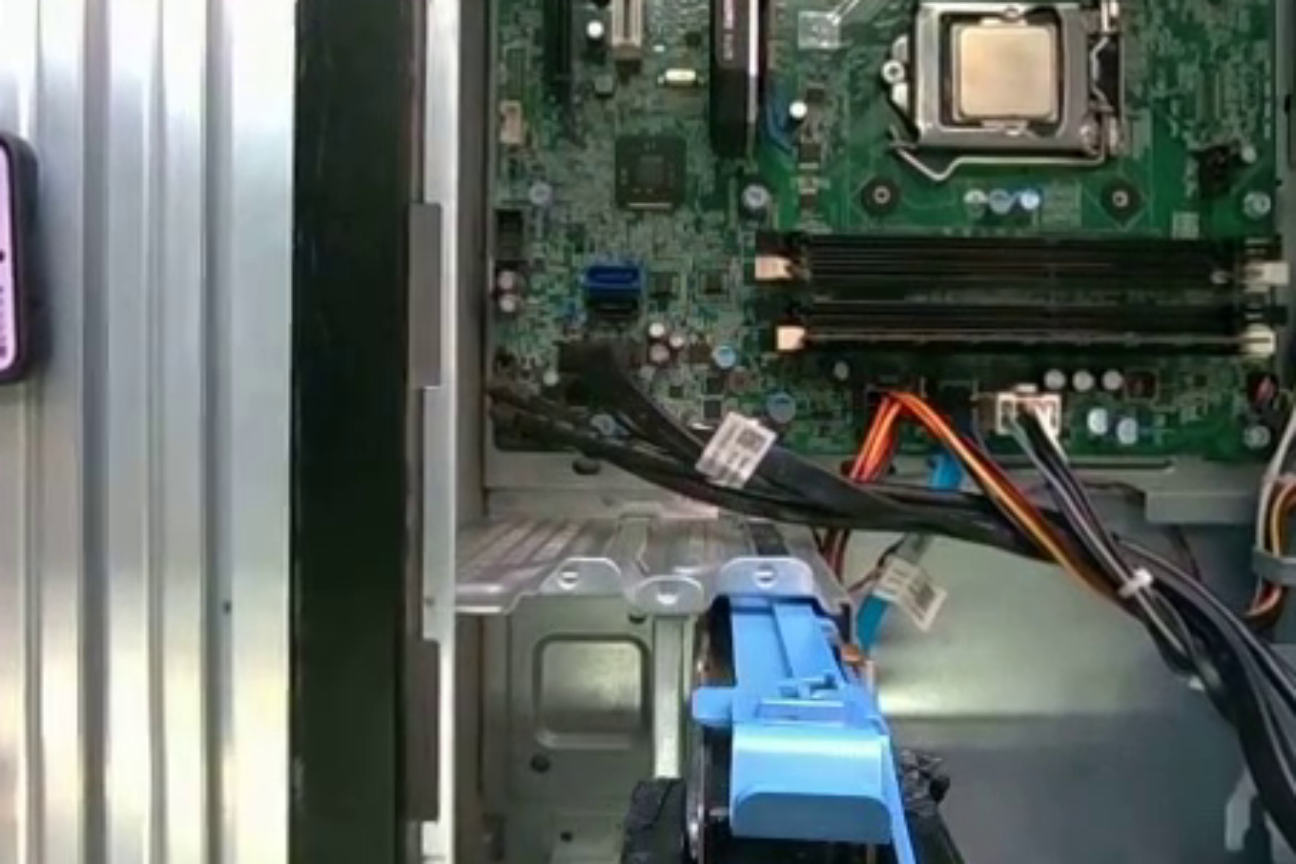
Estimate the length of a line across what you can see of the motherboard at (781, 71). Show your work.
Real span ≈ 24.2 cm
Edges: (499, 71), (1274, 71)
Apparent span = 1274 − 499 = 775 px
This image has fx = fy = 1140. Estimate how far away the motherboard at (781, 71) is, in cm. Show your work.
Depth = focal length × real span ÷ apparent span = 1140 × 24.2 ÷ 775 = 35.6 cm
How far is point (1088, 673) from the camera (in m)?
0.369
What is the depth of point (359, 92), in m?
0.191
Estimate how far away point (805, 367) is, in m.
0.347
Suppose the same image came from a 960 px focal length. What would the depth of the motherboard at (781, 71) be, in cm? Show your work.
Depth = focal length × real span ÷ apparent span = 960 × 24.2 ÷ 775 = 30.0 cm
